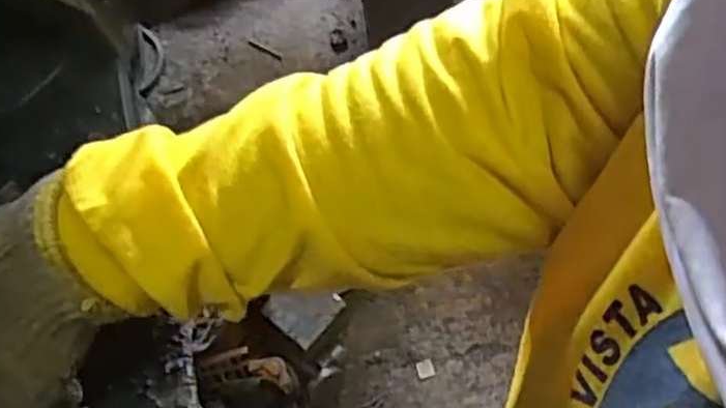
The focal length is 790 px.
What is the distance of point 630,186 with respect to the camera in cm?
32.4

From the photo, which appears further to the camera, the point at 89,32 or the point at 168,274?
the point at 89,32

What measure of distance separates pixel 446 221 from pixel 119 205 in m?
0.126

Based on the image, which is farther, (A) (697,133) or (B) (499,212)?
(B) (499,212)

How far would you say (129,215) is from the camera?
299mm

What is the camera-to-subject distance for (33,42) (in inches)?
17.17

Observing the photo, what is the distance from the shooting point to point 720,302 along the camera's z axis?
17.9 centimetres

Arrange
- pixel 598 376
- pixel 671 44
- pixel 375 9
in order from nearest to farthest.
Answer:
pixel 671 44
pixel 598 376
pixel 375 9

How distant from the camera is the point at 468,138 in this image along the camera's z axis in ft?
1.007

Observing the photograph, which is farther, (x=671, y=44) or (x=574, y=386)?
(x=574, y=386)

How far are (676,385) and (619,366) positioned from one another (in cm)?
4.0

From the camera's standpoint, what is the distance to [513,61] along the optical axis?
303mm

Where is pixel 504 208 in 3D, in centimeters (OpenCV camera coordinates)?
(5.9, 0.2, 32.4)

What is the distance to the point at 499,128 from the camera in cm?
30.7

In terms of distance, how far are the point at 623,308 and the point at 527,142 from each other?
0.076 metres

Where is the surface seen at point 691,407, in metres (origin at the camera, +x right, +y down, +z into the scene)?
(0.098, 0.061, 0.228)

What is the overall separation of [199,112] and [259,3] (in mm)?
245

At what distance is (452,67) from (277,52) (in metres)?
1.257

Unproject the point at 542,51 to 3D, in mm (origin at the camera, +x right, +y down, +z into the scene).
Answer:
(68, -58, 299)

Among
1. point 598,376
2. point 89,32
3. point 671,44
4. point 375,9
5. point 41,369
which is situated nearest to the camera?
point 671,44

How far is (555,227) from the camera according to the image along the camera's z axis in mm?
335

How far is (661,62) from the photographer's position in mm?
195

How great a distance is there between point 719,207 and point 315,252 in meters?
0.170
